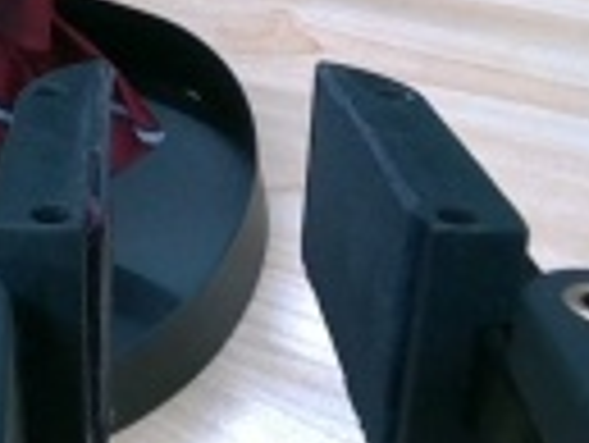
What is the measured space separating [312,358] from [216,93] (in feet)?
0.310

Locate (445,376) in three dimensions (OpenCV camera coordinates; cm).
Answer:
(1.1, 1.2, 8.3)

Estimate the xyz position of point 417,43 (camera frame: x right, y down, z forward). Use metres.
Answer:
(0.041, -0.061, 0.345)

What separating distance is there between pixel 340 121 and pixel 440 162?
1.3 centimetres

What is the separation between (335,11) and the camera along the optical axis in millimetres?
360

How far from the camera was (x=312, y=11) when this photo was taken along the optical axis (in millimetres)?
361

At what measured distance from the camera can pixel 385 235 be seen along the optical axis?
8.4cm

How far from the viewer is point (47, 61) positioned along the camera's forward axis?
0.255m

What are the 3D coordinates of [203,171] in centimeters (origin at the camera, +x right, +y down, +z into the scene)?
(-2.9, -1.6, 31.1)

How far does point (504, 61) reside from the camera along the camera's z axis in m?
0.335

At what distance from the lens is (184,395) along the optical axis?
26.2cm

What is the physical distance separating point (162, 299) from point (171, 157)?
54 millimetres

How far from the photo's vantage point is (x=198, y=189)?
1.004ft

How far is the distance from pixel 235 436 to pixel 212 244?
6.0cm

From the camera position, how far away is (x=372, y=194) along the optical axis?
87 mm

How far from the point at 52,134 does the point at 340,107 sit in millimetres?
28

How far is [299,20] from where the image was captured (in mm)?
358
